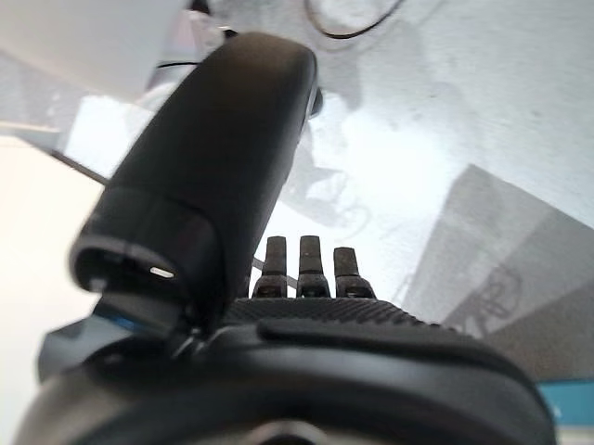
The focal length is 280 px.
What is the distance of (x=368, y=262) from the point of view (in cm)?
50.4
